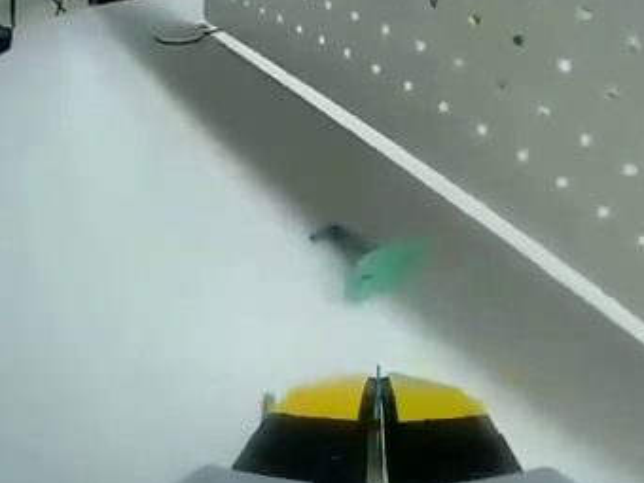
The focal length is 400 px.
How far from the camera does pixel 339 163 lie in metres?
0.234

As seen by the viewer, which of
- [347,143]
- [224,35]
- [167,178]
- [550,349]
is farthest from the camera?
[224,35]

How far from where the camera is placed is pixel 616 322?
170 mm

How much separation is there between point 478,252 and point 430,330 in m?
0.059

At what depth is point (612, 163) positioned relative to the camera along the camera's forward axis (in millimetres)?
143

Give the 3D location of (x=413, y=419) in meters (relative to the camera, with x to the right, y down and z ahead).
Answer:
(0.021, 0.044, 0.089)

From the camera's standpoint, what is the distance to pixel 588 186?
6.19 inches

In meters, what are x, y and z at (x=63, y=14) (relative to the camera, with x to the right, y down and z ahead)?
(-0.355, -0.277, 0.382)

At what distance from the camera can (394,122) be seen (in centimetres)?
23.2

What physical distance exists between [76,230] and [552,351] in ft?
0.759

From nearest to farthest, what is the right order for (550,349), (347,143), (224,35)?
(550,349) < (347,143) < (224,35)

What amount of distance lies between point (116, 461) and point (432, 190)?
21.1 cm

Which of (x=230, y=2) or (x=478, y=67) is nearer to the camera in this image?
(x=478, y=67)

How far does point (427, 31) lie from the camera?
18.6cm

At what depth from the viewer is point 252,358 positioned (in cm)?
14.5

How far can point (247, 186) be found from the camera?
0.688ft

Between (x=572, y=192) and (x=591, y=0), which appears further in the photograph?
(x=572, y=192)

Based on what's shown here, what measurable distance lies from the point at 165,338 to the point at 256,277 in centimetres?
4.8

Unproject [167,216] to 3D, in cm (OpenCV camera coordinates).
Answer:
(-7.6, -1.0, 18.6)

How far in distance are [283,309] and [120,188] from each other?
0.366ft

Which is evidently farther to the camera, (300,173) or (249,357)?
(300,173)

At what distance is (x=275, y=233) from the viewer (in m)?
0.189

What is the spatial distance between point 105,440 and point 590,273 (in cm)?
22.8
